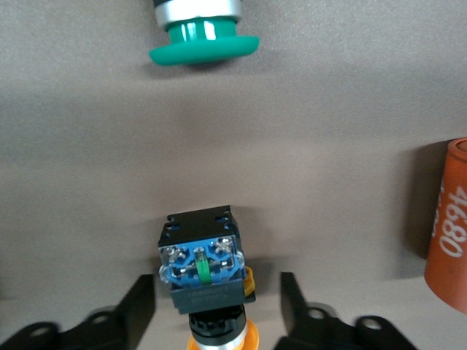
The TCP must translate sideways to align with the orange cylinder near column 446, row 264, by 0.116 meters right.
